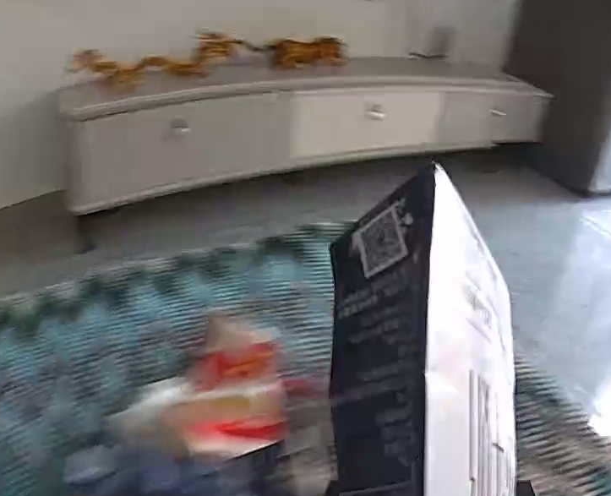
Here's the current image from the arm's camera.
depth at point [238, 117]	4.8 feet
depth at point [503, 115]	6.3 feet
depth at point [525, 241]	5.1 feet
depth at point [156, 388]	0.9 feet
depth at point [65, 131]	4.1 feet
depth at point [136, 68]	4.7 feet
